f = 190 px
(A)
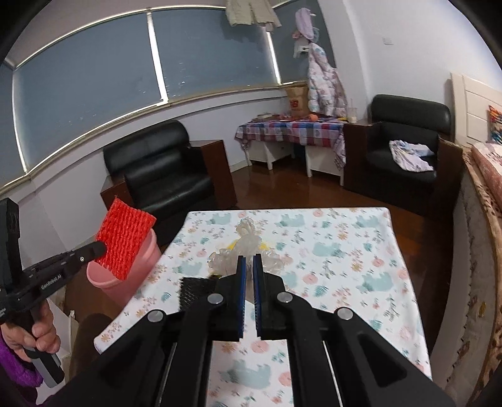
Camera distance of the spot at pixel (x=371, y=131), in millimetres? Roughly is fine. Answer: 1110 mm from the camera.
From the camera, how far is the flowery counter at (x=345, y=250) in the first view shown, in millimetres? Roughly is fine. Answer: Somewhere near 328 mm.
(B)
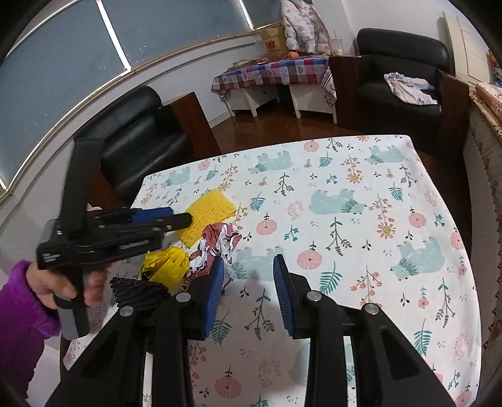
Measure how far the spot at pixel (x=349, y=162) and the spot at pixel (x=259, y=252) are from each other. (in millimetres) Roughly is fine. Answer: ~175 mm
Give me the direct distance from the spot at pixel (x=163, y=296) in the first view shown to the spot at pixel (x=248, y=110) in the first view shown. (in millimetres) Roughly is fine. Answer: Around 2299 mm.
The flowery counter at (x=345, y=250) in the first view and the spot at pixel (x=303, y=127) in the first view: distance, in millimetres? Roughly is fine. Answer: Approximately 1438 mm.
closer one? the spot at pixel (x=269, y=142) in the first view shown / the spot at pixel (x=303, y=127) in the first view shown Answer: The spot at pixel (x=303, y=127) in the first view shown is closer.
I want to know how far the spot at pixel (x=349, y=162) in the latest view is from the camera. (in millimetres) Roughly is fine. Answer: Somewhere near 236 mm.
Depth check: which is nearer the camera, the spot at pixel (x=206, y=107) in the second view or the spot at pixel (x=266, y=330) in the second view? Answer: Should be the spot at pixel (x=266, y=330) in the second view.
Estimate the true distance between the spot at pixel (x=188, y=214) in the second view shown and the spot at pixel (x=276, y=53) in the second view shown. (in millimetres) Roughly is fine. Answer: approx 1844 mm
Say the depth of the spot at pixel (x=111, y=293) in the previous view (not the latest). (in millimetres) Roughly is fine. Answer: Around 326 mm.
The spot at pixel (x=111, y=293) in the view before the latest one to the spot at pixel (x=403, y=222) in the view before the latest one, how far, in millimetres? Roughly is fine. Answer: I'd say 1451 mm.
